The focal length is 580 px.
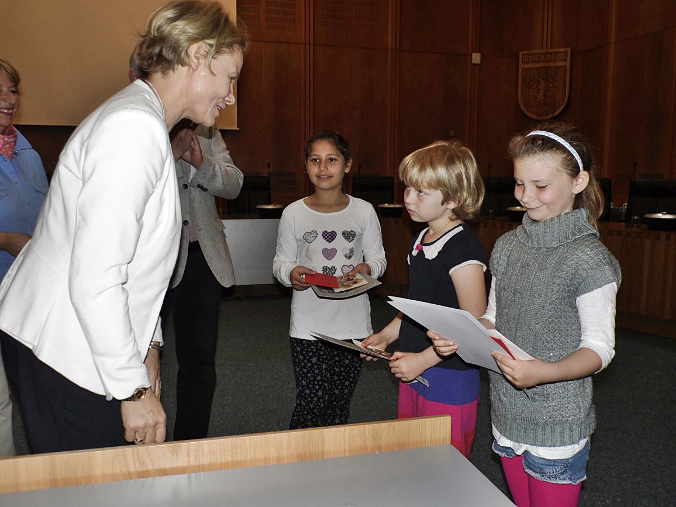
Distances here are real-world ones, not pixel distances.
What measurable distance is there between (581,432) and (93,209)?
44.7 inches

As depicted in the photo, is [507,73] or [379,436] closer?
[379,436]

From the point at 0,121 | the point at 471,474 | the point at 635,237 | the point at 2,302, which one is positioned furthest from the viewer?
the point at 635,237

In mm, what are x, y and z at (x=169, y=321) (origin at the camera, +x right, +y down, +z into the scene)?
(-1538, 626, 5297)

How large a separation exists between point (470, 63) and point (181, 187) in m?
7.36

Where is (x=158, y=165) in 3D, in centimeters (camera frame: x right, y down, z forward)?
(-32, -16, 104)

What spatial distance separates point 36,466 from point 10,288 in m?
0.41

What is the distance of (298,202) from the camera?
224 centimetres

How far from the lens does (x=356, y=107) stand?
812 cm

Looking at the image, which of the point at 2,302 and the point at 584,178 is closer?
the point at 2,302

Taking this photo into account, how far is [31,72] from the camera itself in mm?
6875

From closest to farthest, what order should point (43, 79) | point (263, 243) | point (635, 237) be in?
point (635, 237), point (263, 243), point (43, 79)

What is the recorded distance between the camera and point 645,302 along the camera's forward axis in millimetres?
4402

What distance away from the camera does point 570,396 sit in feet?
4.37

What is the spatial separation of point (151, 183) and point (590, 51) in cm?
805

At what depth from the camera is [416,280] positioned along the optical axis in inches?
68.7

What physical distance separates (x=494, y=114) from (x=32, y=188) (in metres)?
7.62

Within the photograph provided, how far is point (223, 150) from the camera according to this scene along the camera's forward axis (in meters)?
2.24

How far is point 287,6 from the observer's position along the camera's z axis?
773 cm

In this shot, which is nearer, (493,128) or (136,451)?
(136,451)

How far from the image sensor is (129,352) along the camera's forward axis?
1.01m

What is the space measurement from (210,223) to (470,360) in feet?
3.79

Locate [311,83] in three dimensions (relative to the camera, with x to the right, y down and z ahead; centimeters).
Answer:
(-37, -234, 795)
